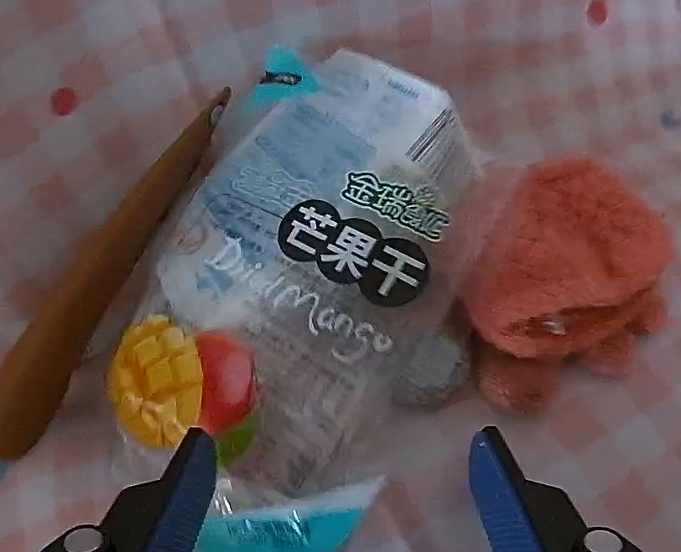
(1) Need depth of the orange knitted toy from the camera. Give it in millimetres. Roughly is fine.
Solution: approx. 137 mm
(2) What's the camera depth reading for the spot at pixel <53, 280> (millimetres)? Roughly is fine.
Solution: approx. 176 mm
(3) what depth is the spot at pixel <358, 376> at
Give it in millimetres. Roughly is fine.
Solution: approx. 128 mm
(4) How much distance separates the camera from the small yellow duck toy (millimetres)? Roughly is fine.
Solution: not in the image
